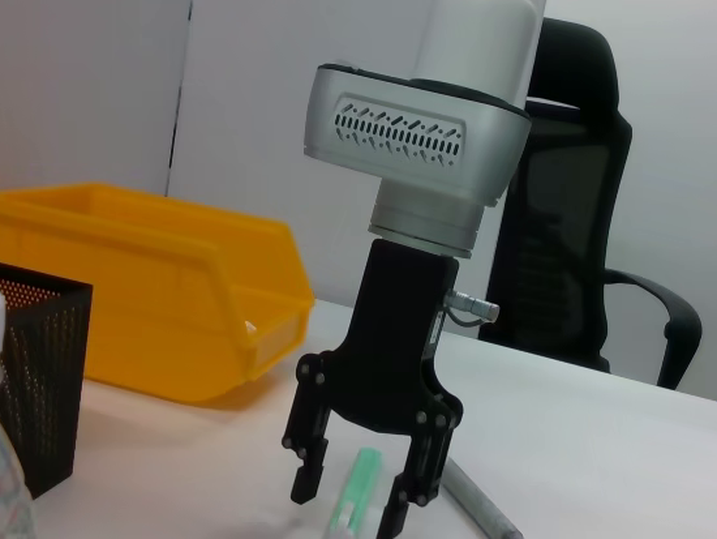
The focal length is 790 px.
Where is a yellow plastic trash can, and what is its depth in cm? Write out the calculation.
Pixel: (158, 290)
Opposite edges: (5, 263), (307, 329)
Size in pixels = sqrt((307 - 5)**2 + (329 - 263)**2) = 309 px
True size ~ 22.7 cm
Depth = focal length * true size / size in pixels = 790 * 22.7 / 309 = 58.0 cm
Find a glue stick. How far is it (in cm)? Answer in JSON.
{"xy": [352, 496], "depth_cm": 45.2}
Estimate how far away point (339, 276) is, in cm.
92.5
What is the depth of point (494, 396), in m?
0.691
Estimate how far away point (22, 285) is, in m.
0.440
